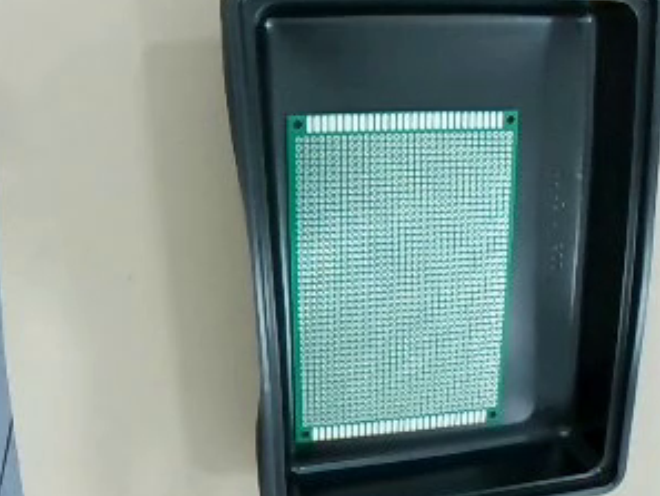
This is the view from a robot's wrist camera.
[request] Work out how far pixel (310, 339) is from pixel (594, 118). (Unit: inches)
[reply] ~4.9 in
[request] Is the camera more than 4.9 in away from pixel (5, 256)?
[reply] Yes
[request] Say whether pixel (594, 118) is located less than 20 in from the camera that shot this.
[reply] Yes
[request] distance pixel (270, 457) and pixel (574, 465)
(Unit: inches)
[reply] 4.7 in
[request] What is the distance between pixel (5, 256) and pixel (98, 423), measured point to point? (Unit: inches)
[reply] Estimated: 2.7 in.
